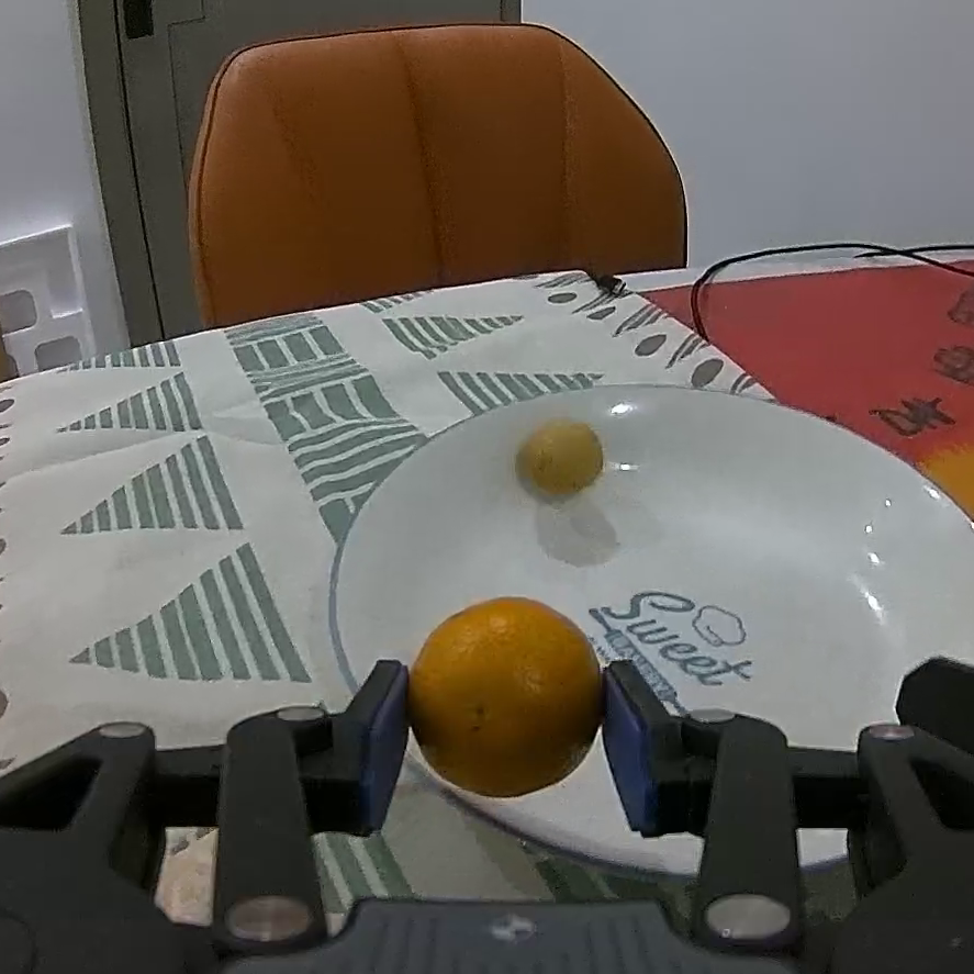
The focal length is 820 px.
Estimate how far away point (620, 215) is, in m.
0.76
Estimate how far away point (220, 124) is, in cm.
59.6
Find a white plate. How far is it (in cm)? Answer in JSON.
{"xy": [776, 567], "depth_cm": 27.9}
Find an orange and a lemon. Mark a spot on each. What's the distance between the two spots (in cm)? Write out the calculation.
Orange: pixel (507, 681), depth ≈ 13.4 cm
Lemon: pixel (562, 452), depth ≈ 29.3 cm
Difference in the image plane ≈ 4.8 cm
Depth difference = 29.3 - 13.4 = 15.9 cm
Straight-line distance = √(difference in the image plane² + depth difference²) = √(4.8² + 15.9²) = 16.6 cm
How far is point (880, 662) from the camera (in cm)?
23.8
